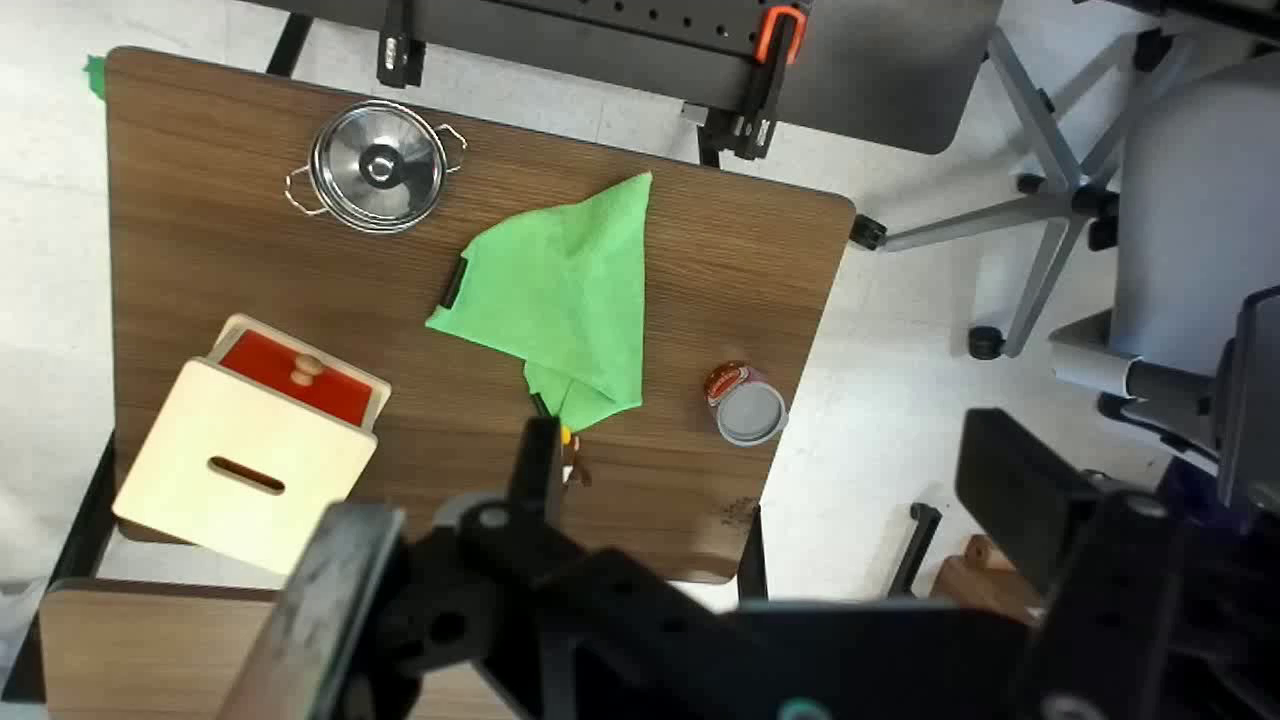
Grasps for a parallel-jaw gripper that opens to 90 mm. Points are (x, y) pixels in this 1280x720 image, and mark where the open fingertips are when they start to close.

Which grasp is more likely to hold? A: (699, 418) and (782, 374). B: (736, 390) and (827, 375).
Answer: A

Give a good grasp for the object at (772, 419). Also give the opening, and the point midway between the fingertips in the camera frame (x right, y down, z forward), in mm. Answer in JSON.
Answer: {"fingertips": [[703, 419], [781, 377]], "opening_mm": 85, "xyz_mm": [97, 34, 704]}

